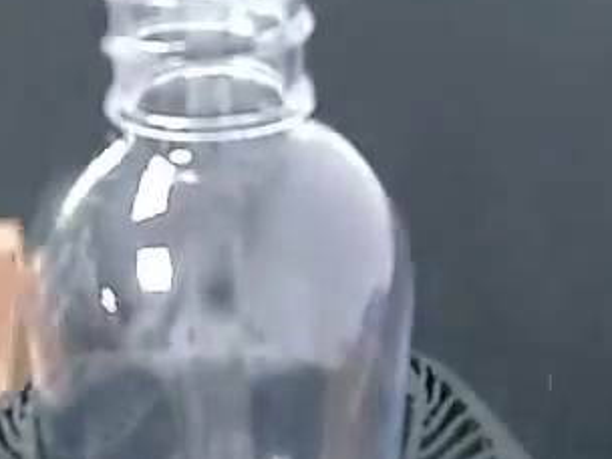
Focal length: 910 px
Relative to the camera, is the point at (600, 302) nearer than the point at (443, 421)? Write 1 for yes and 0 for no.
0
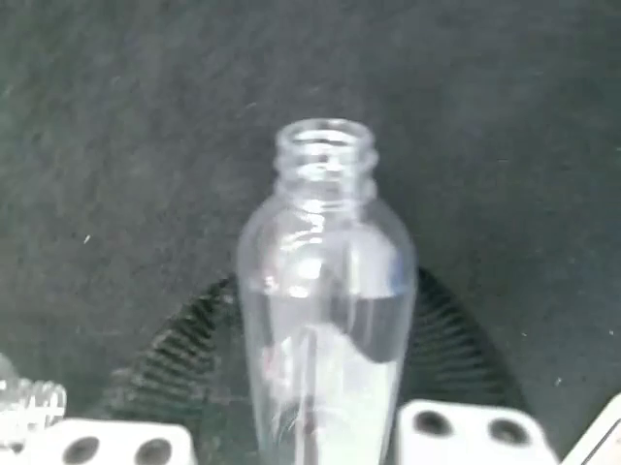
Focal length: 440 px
Relative to the camera, is the point at (427, 238) nearer than the point at (187, 102)? Write 1 for yes and 0 for no.
0
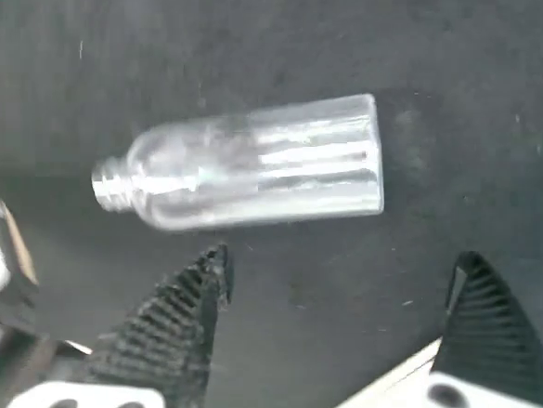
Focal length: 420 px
Relative to the camera, is the point at (472, 7) nearer than the point at (265, 159)? Write 1 for yes and 0 for no.
1
